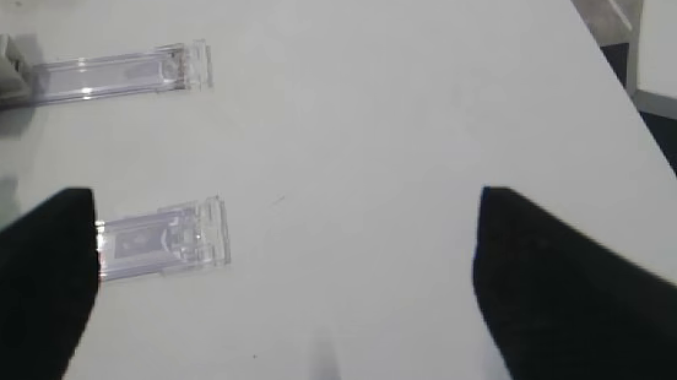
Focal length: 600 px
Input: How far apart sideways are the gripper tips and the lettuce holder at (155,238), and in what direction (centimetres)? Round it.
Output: 7 cm left, more or less.
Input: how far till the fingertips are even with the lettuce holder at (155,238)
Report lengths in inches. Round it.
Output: Close to 7 in.
